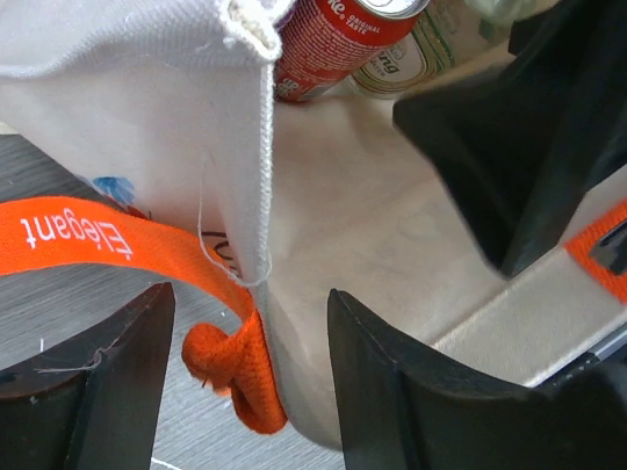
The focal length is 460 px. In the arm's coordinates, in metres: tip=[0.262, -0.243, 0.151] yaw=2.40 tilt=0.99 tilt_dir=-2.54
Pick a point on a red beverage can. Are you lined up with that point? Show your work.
Red beverage can: at (357, 9)
Going straight down, the gripper lands at: (177, 285)
Gap right in the picture ≈ 0.058 m
Gap up in the picture ≈ 0.125 m
Picture right, in the arm's axes = (cos(yaw), sin(yaw)) = (cos(2.40), sin(2.40)) = (-0.737, 0.675)
Picture up, in the arm's axes = (-sin(yaw), cos(yaw)) = (-0.675, -0.737)
Move = gap right × picture right + gap up × picture up = 0.058 × (-0.737, 0.675) + 0.125 × (-0.675, -0.737) = (-0.127, -0.053) m
Goal = tip + move = (0.262, -0.243) + (-0.127, -0.053) = (0.135, -0.296) m
Length of the move = √((-0.127)² + (-0.053)²) = 0.138 m
Lined up (within 0.02 m)? 0.138 ≥ 0.02, so no
